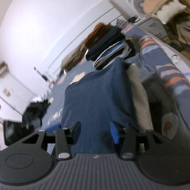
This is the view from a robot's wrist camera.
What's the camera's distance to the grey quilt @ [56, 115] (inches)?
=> around 30.5 inches
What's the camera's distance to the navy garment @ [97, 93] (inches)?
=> around 9.7 inches
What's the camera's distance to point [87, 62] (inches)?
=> around 46.9 inches
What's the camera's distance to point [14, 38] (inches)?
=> around 66.4 inches
